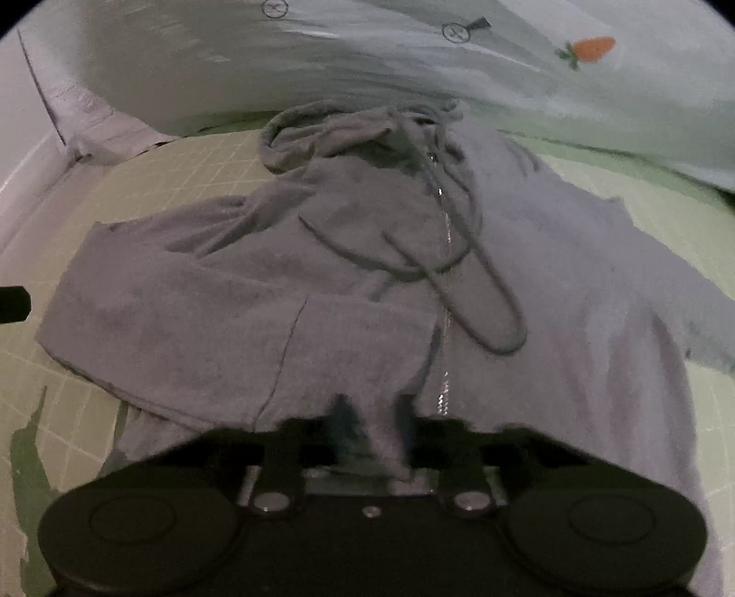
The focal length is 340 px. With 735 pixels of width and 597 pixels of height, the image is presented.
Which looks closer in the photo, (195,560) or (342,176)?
(195,560)

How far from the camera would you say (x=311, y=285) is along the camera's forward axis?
20.5cm

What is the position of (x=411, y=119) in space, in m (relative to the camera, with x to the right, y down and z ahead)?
(0.034, -0.175, 0.263)

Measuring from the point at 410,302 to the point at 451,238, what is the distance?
0.205ft

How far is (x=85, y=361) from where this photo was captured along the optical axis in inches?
6.88

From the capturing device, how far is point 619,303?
0.640 ft

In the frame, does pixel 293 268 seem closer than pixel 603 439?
No

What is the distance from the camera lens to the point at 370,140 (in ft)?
0.84

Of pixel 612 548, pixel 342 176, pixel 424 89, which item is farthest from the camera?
pixel 424 89

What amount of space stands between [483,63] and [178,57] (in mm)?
371

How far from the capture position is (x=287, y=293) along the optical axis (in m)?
0.20

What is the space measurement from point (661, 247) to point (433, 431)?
0.33 metres

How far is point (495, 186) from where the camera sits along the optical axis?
0.26 meters

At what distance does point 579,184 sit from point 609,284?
0.539 feet

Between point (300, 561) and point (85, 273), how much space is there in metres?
0.33

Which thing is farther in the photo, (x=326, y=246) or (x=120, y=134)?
(x=120, y=134)

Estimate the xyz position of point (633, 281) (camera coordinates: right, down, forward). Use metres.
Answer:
(0.207, -0.028, 0.211)

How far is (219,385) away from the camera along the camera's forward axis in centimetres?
16.5

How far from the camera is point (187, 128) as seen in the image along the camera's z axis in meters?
0.39

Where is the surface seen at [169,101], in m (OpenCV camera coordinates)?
(-0.291, -0.308, 0.346)

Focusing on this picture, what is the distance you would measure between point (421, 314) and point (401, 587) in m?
0.16

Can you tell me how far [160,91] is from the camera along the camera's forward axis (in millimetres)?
327

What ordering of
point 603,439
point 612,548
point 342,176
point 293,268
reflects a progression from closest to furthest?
1. point 612,548
2. point 603,439
3. point 293,268
4. point 342,176
